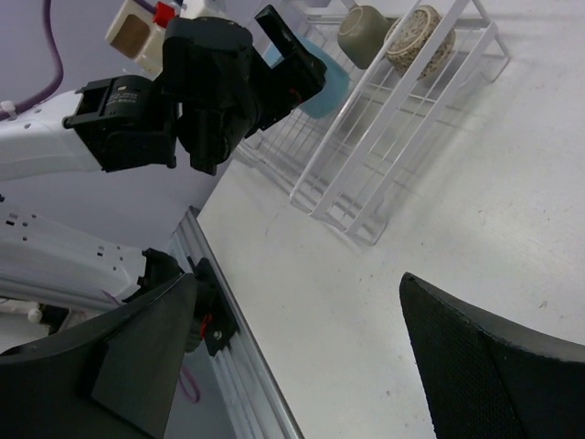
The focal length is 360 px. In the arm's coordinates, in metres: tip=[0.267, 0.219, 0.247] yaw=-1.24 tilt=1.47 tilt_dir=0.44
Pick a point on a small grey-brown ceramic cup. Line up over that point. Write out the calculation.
Small grey-brown ceramic cup: at (364, 26)
Going straight down, the gripper lands at: (502, 352)
Error right in the picture ≈ -0.022 m
Error up in the picture ≈ 0.367 m
Picture right, in the arm's axes = (cos(yaw), sin(yaw)) = (cos(-1.24), sin(-1.24)) = (0.325, -0.946)
Picture up, in the arm's axes = (-sin(yaw), cos(yaw)) = (0.946, 0.325)
Move = error right × picture right + error up × picture up = -0.022 × (0.325, -0.946) + 0.367 × (0.946, 0.325) = (0.340, 0.140) m
New position = tip + move = (0.267, 0.219) + (0.340, 0.140) = (0.607, 0.359) m
Length of the move = √(0.340² + 0.140²) = 0.368 m
Already lined up (within 0.02 m)? 0.368 ≥ 0.02, so no
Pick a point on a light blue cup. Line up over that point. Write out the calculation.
Light blue cup: at (330, 98)
Going straight down, the gripper lands at: (502, 352)
Error right in the picture ≈ -0.105 m
Error up in the picture ≈ 0.334 m
Picture right, in the arm's axes = (cos(yaw), sin(yaw)) = (cos(-1.24), sin(-1.24)) = (0.325, -0.946)
Picture up, in the arm's axes = (-sin(yaw), cos(yaw)) = (0.946, 0.325)
Move = error right × picture right + error up × picture up = -0.105 × (0.325, -0.946) + 0.334 × (0.946, 0.325) = (0.282, 0.208) m
New position = tip + move = (0.267, 0.219) + (0.282, 0.208) = (0.549, 0.427) m
Length of the move = √(0.282² + 0.208²) = 0.350 m
Already lined up (within 0.02 m)? 0.350 ≥ 0.02, so no
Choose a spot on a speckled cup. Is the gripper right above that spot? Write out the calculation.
Speckled cup: at (400, 54)
Going straight down, the gripper lands at: (502, 352)
Error right in the picture ≈ 0.009 m (as if seen from straight overhead; perspective puts the point's pixel left of the landing spot)
Error up in the picture ≈ 0.292 m
Picture right, in the arm's axes = (cos(yaw), sin(yaw)) = (cos(-1.24), sin(-1.24)) = (0.325, -0.946)
Picture up, in the arm's axes = (-sin(yaw), cos(yaw)) = (0.946, 0.325)
Move = error right × picture right + error up × picture up = 0.009 × (0.325, -0.946) + 0.292 × (0.946, 0.325) = (0.279, 0.086) m
New position = tip + move = (0.267, 0.219) + (0.279, 0.086) = (0.546, 0.305) m
Length of the move = √(0.279² + 0.086²) = 0.292 m
Lined up (within 0.02 m)? 0.292 ≥ 0.02, so no
